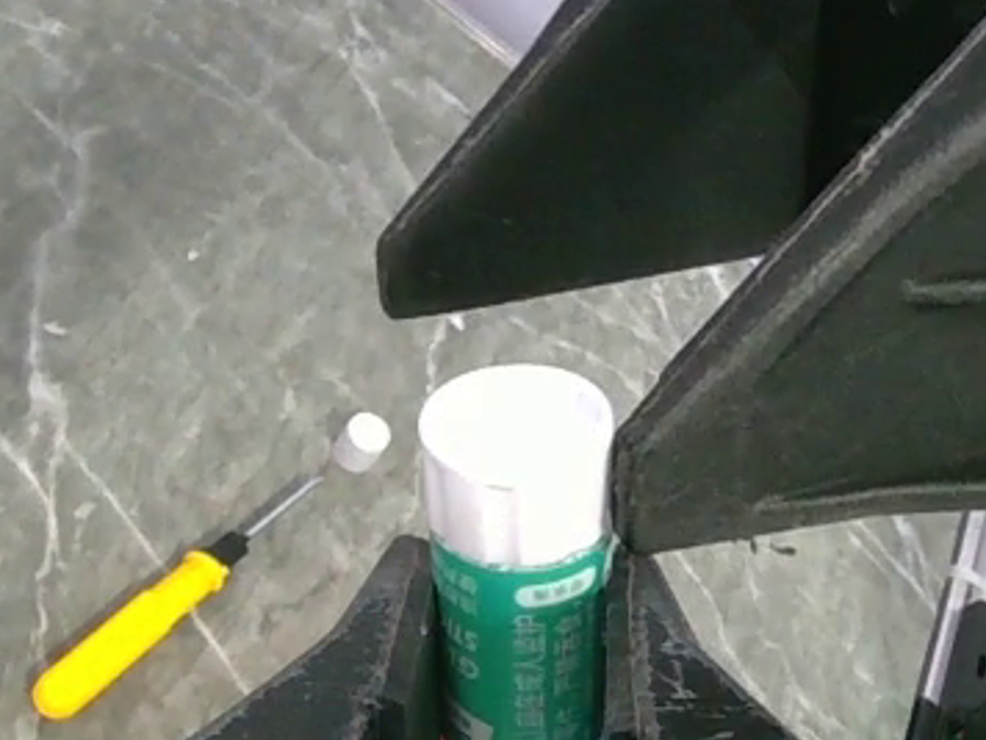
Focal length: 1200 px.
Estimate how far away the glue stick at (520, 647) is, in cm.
10.4
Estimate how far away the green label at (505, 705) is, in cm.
9.3
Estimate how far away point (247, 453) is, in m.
0.524
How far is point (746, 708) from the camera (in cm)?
9.3
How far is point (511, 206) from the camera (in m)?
0.180
